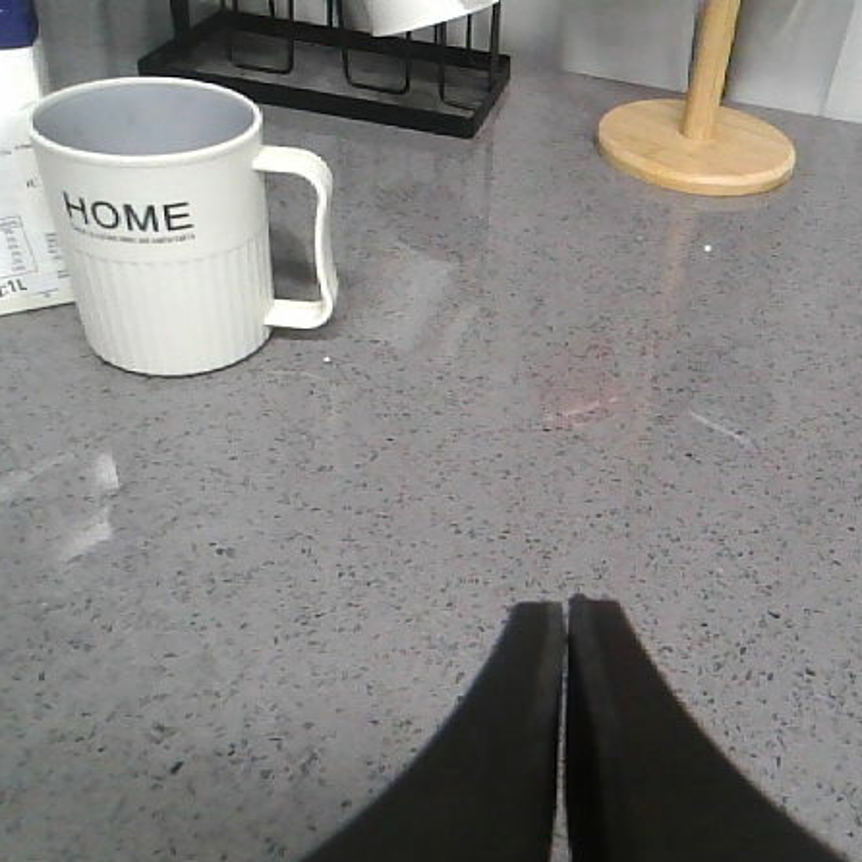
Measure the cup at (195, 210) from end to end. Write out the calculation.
True size ~ 12.3 cm
Opposite edges: (157, 78), (238, 360)
Apparent size = sqrt((238 - 157)**2 + (360 - 78)**2) = 293 px
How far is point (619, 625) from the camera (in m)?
0.104
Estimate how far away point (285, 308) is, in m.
0.417
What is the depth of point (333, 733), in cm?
27.4
